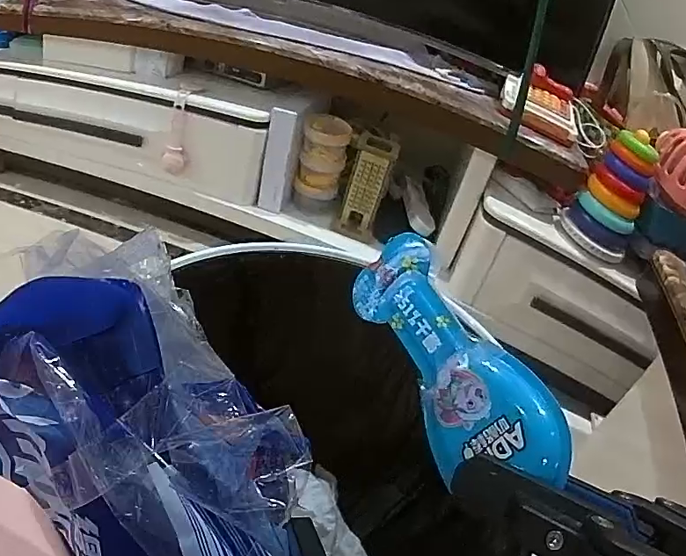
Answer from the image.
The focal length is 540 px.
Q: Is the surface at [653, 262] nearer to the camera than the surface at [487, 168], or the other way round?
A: the surface at [653, 262]
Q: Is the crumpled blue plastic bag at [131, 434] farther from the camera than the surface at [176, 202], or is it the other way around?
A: the surface at [176, 202]
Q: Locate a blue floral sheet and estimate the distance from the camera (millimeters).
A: can't see any blue floral sheet
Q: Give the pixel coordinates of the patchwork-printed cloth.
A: not in the image
